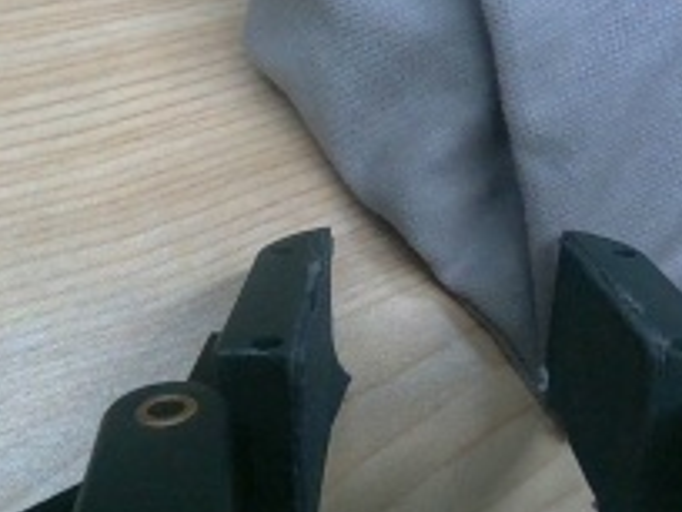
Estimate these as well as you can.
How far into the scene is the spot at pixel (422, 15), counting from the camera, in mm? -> About 92 millimeters.
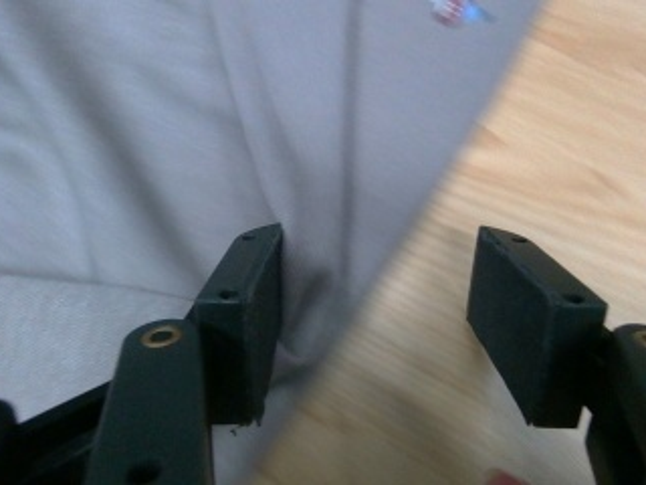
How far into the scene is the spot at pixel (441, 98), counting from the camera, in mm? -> About 131 millimeters.
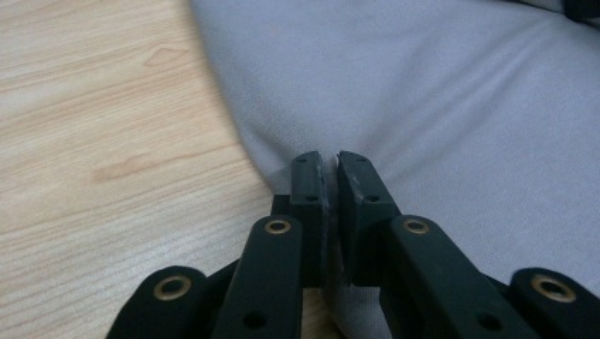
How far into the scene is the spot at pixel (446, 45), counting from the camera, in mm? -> About 152 millimeters.
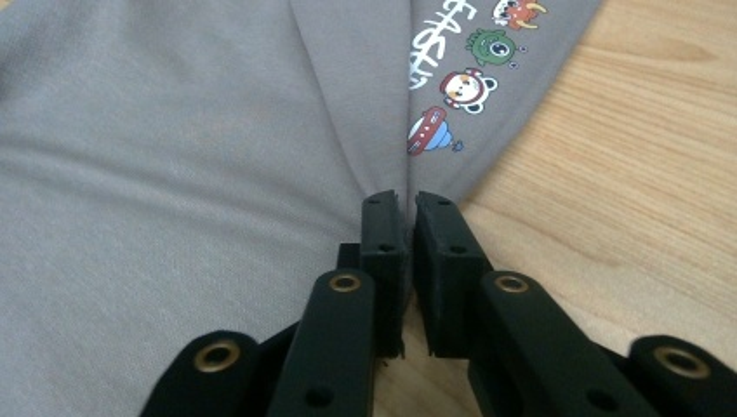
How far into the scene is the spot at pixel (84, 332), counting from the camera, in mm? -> About 91 millimeters.
